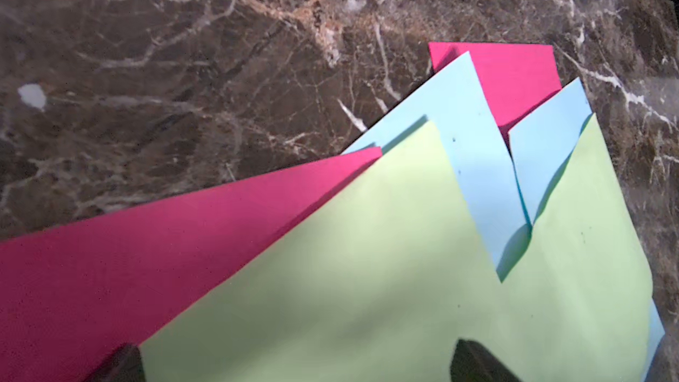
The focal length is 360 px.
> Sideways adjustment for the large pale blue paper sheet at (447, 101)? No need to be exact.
0.08 meters right.
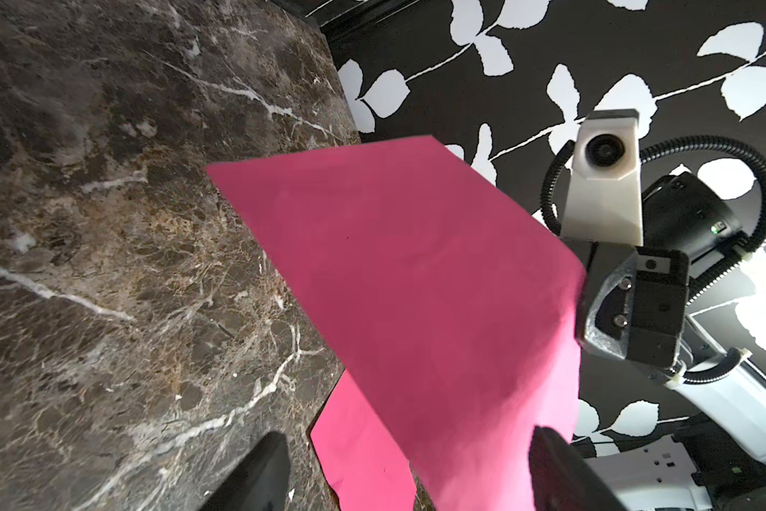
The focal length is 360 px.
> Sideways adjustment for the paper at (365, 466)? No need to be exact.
0.04 meters left.
